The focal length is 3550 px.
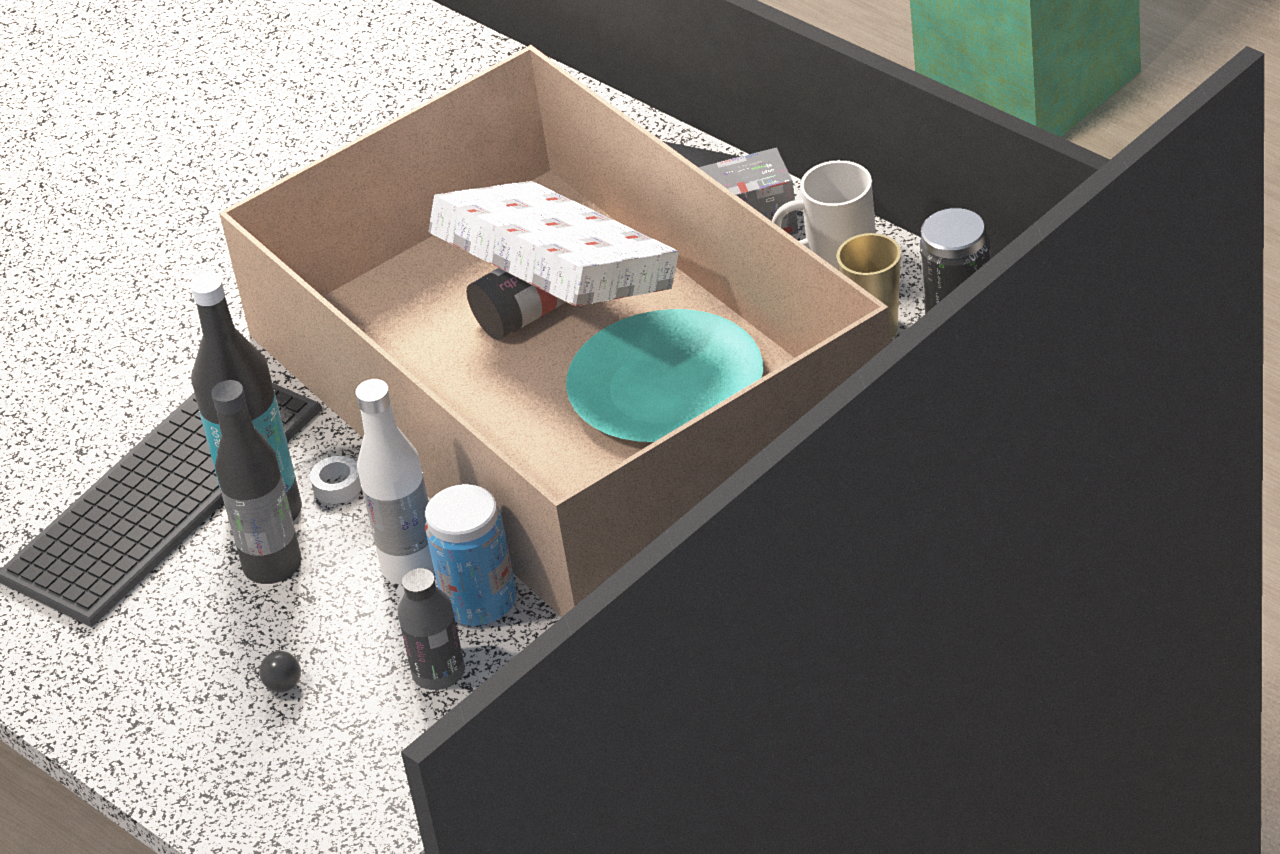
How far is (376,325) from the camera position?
148.42 inches

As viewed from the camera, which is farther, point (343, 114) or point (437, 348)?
point (343, 114)

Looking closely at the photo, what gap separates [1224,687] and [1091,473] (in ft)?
1.686

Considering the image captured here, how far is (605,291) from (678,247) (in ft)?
0.654

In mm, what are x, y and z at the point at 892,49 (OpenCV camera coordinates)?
(389, -582, 5477)

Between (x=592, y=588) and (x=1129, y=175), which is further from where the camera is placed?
(x=592, y=588)

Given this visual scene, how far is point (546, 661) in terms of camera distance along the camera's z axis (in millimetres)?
2800

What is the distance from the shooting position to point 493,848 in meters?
2.854

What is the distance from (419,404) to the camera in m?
3.459

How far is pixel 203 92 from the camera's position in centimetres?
411.7

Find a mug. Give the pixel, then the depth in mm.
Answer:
(833,207), 3689 mm

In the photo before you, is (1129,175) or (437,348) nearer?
(1129,175)

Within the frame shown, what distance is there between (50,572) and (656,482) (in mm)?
631

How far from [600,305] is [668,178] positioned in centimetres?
16.0

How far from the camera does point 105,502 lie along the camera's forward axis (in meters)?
3.593

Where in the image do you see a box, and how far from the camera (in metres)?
(553,242), 3.593 metres

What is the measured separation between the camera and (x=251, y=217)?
369.6cm

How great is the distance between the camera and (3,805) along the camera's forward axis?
452.5 cm

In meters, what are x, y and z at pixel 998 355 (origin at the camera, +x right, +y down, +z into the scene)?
(0.315, -0.063, 3.124)
